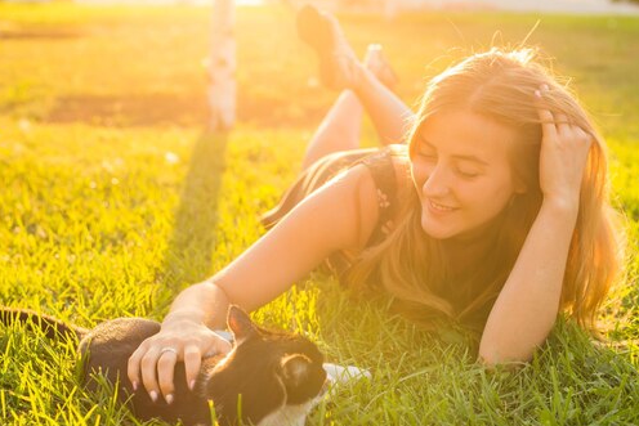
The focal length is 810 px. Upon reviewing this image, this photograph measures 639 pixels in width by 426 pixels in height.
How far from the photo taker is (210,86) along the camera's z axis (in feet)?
24.0

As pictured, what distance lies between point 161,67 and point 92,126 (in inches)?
146

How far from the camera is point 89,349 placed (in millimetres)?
2635

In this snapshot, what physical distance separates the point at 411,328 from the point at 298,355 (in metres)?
1.06

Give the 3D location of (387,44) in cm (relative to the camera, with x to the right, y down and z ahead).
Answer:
(110, -274, 1317)

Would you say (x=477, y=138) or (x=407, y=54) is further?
(x=407, y=54)

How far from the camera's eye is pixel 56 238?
4178mm

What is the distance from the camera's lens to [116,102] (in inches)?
336

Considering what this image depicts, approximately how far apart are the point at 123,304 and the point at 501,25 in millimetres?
14144

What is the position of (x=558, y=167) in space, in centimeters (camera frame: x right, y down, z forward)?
(79, -15, 266)

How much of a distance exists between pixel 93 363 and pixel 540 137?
1652 millimetres

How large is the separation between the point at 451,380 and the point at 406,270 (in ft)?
1.86

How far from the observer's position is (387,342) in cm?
305

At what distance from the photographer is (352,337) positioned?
3105mm

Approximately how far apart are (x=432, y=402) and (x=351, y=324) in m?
0.78

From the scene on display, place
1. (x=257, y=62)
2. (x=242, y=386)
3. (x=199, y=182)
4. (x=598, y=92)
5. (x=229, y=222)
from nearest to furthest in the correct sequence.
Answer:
1. (x=242, y=386)
2. (x=229, y=222)
3. (x=199, y=182)
4. (x=598, y=92)
5. (x=257, y=62)

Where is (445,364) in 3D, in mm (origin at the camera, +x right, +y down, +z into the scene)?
(436, 527, 2782)

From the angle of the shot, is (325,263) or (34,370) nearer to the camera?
(34,370)

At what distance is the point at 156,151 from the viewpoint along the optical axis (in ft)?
20.0

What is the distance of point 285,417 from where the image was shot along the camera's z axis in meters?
2.36

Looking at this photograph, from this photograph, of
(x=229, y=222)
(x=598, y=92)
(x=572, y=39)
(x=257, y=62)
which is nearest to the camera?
(x=229, y=222)

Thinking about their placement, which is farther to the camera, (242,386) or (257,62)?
(257,62)

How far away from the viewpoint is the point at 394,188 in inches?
122
